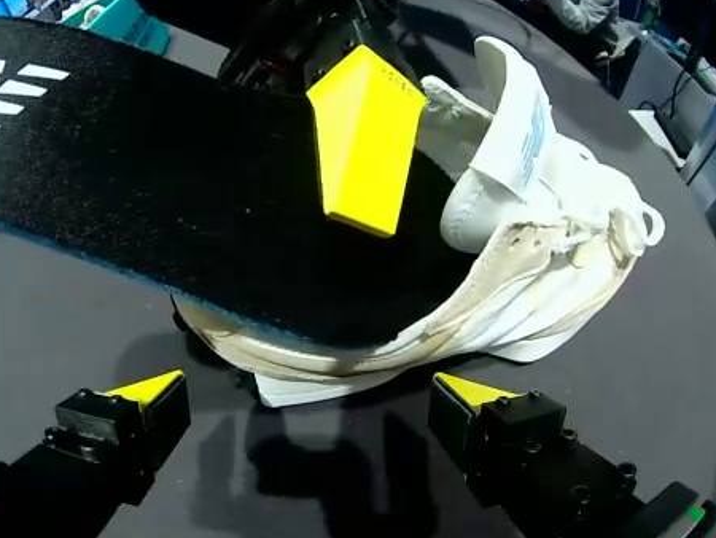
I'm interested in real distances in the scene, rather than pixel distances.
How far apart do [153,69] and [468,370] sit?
0.20 metres

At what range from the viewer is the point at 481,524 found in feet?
0.46

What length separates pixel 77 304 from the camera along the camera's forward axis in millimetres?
205

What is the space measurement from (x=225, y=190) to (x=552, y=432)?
0.10 meters

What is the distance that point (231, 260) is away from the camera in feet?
0.20

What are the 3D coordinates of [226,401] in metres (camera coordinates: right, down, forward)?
(-0.076, 0.079, 0.178)

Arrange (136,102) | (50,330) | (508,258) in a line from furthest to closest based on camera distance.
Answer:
(50,330) > (508,258) > (136,102)

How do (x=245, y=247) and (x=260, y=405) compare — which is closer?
(x=245, y=247)

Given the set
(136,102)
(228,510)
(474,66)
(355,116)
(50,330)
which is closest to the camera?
(136,102)

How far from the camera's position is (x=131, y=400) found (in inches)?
2.56

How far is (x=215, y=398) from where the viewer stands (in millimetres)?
178

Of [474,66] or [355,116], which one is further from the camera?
[474,66]

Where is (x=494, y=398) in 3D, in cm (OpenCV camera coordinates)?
(4.0, 3.8, 8.7)

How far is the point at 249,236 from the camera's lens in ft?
0.21

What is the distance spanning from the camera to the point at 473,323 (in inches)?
4.69

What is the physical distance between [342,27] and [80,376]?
27.2 cm

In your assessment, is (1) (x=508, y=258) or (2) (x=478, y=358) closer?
(1) (x=508, y=258)

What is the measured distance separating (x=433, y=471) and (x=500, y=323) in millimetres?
95

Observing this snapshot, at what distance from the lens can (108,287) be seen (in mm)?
212

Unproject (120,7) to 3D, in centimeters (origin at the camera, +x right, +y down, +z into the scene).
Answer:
(-28.2, -32.3, 23.7)

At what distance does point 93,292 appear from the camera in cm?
21.0

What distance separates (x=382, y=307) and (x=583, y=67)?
513 mm

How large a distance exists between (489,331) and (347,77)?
0.355ft
